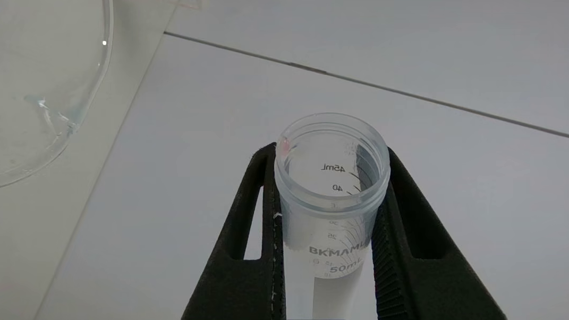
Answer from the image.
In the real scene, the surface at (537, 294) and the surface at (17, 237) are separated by 45.5 centimeters, point to point.
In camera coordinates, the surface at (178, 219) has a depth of 33.2 centimeters.
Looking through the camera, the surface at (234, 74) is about 39.2 centimeters away.
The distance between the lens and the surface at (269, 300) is 9.8 centimeters.
